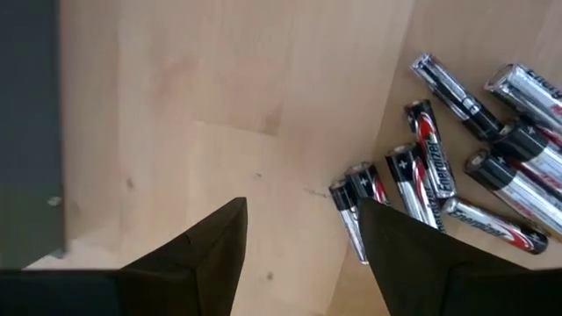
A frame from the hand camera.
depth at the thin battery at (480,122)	111 mm.
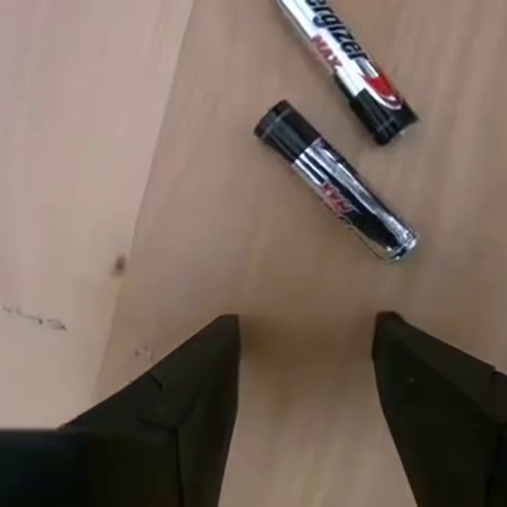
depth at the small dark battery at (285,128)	94 mm.
